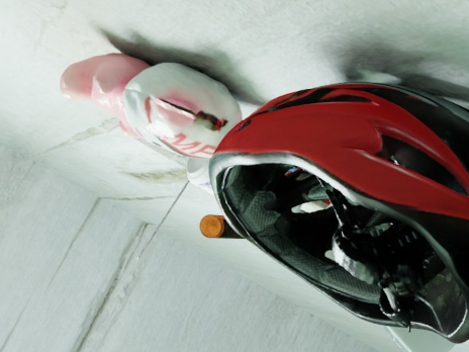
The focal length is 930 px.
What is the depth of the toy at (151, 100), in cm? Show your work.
Opposite edges: (72, 64), (220, 142)
Physical span ≈ 17.4 cm
Span in pixels = √((220 - 72)² + (142 - 64)²) = 167 px
Distance from the camera = focal length × physical span / span in pixels = 930 × 17.4 / 167 = 96.9 cm
